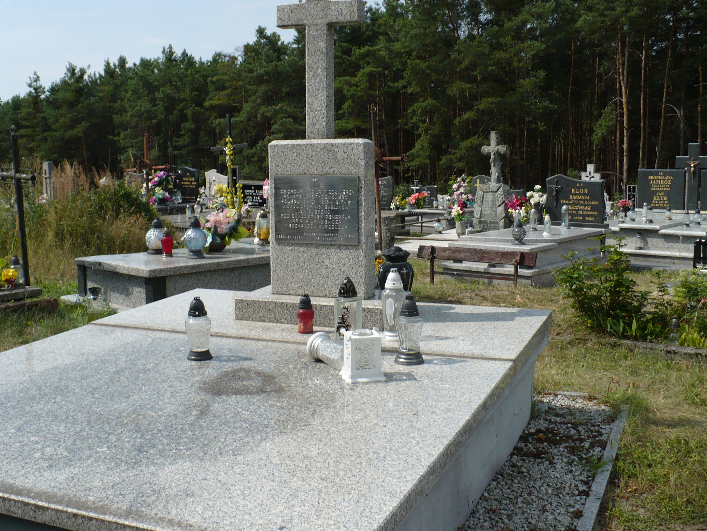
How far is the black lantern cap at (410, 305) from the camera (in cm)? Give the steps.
Endpoints: (409, 293), (409, 317)
Real size ≈ 9.5 cm
Size in the image = 317 − 293 = 24 px
Focal length ≈ 840 px
Depth = focal length × real size / size in the image = 840 × 9.5 / 24 = 332.5 cm
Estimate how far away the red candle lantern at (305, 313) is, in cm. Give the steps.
Endpoints: (305, 293), (305, 333)
Real size ≈ 20.3 cm
Size in the image = 333 − 293 = 40 px
Depth = focal length × real size / size in the image = 840 × 20.3 / 40 = 426.3 cm
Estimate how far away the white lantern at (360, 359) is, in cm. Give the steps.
Endpoints: (362, 328), (362, 382)
Real size ≈ 20.2 cm
Size in the image = 382 − 328 = 54 px
Depth = focal length × real size / size in the image = 840 × 20.2 / 54 = 314.2 cm
